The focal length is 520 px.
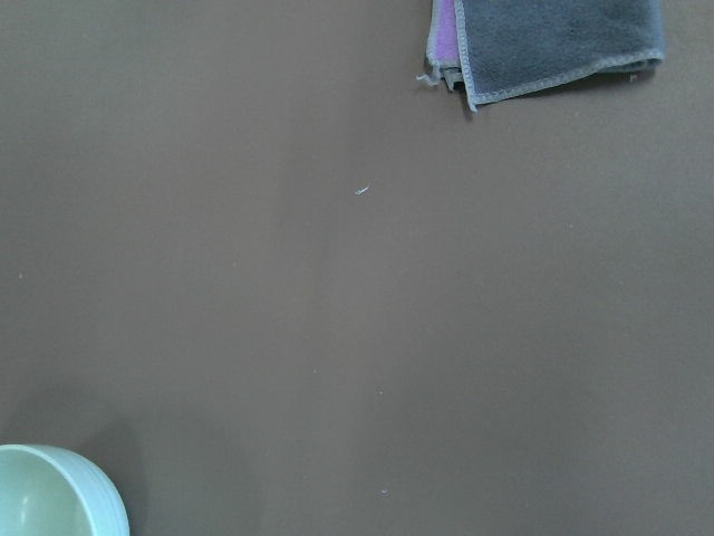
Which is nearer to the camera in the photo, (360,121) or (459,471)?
(459,471)

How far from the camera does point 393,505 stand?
29.9 centimetres

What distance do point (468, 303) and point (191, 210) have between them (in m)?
0.202

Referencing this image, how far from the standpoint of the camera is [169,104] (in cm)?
38.2

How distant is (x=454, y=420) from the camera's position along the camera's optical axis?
29.6cm

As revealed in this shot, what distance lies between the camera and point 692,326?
10.55 inches

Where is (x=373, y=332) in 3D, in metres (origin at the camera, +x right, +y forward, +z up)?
(0.009, 0.316, -0.040)

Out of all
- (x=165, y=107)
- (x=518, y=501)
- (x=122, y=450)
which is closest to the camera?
(x=518, y=501)

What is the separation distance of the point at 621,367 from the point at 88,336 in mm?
352

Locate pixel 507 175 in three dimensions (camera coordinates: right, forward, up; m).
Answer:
(0.088, 0.305, 0.053)

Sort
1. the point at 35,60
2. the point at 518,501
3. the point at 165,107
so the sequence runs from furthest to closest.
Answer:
the point at 35,60
the point at 165,107
the point at 518,501

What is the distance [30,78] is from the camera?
426 mm

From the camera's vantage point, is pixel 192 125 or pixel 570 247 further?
pixel 192 125

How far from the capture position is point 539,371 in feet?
0.939

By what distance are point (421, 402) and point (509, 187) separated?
0.137 m

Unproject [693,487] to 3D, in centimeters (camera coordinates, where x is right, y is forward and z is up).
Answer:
(16.9, 25.8, -11.1)

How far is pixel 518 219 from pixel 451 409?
11.6cm

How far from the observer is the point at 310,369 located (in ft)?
1.064

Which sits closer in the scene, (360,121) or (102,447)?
(360,121)

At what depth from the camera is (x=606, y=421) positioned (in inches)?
10.77

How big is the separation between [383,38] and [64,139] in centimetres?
26.2

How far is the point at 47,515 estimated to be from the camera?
1.154 feet

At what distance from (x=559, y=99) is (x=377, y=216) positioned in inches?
4.99
